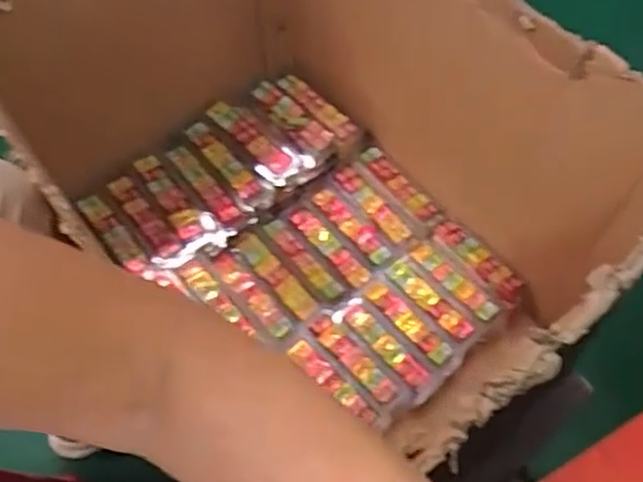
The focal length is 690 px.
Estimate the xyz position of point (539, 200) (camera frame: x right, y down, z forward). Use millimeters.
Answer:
(248, -46, 769)

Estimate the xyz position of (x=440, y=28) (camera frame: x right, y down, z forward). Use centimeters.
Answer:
(12.5, -21.7, 71.9)

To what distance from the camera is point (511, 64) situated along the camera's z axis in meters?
0.675

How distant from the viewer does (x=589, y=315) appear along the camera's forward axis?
467 millimetres

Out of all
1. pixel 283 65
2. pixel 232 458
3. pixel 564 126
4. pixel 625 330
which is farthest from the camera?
pixel 625 330

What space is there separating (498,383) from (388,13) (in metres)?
0.462

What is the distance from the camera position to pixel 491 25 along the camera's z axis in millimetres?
659

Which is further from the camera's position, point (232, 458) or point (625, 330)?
point (625, 330)

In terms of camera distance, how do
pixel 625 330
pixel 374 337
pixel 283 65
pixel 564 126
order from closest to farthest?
1. pixel 564 126
2. pixel 374 337
3. pixel 283 65
4. pixel 625 330

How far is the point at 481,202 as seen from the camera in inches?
33.29

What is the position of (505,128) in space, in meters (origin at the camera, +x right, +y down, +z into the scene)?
(0.202, -0.123, 0.750)

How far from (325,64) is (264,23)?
0.279ft

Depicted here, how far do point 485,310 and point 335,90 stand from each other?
1.091 feet

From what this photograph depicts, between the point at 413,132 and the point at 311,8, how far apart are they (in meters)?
0.188

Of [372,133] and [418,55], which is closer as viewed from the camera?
[418,55]

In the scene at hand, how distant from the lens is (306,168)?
33.19 inches

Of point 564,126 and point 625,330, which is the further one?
point 625,330

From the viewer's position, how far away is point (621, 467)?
0.365 metres

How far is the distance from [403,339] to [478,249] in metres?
0.146

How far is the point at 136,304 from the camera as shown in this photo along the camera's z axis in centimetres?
27.1

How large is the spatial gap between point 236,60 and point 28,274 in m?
0.662

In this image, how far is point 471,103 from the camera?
0.764 m

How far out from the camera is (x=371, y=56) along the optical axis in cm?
81.4
